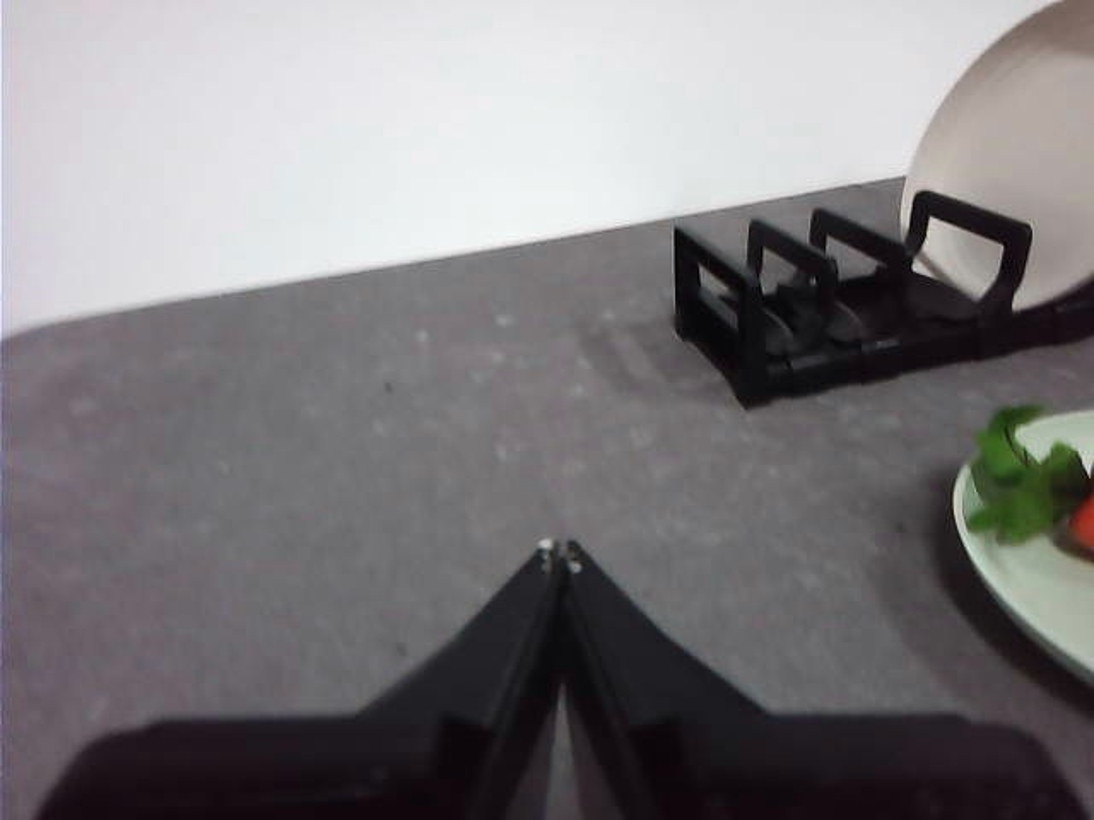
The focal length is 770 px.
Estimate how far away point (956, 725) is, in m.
0.057
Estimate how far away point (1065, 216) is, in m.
0.466
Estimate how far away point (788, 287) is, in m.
0.526
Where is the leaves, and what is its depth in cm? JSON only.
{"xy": [1024, 484], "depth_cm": 31.0}
